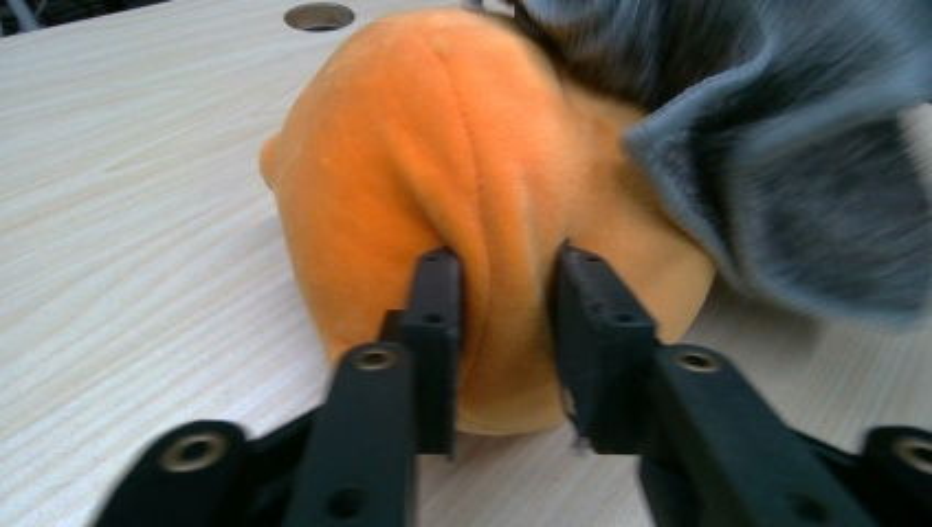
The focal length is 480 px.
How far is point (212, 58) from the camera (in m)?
0.293
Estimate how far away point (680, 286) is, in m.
0.112
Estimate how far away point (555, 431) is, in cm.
15.5
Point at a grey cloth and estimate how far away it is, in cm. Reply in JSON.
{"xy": [774, 82], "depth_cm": 11.2}
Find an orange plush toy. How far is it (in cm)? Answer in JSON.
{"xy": [445, 146], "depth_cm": 9.4}
